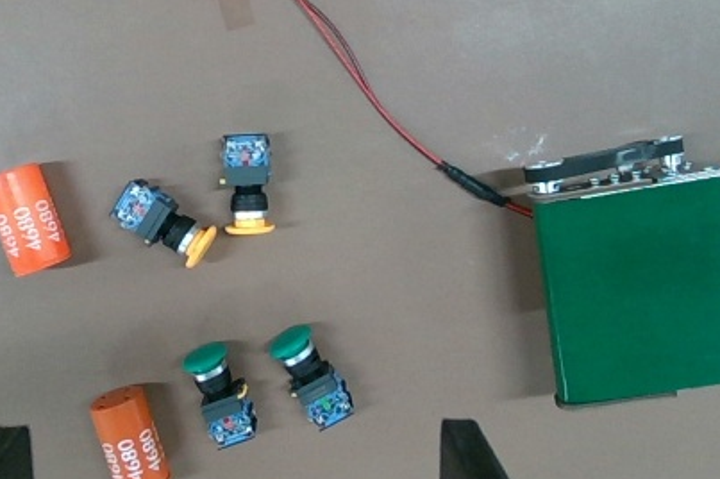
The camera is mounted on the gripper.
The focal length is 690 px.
Input: I need the distance from the fingertips to the green button @ x=209, y=356. Reply in plain English.
Output: Straight-line range from the fingertips to the green button @ x=209, y=356: 0.398 m.
Input: what is distance of the orange cylinder @ x=18, y=197 to the camera
Reply in plain English.
Output: The depth of the orange cylinder @ x=18, y=197 is 0.528 m.
Input: How far should the fingers shift up or down, in the wrist frame, to be in line with the orange cylinder @ x=18, y=197? Reply in plain English.
Output: Looking through the wrist camera, the vertical separation between the gripper's forward line and the orange cylinder @ x=18, y=197 is 0.015 m up.
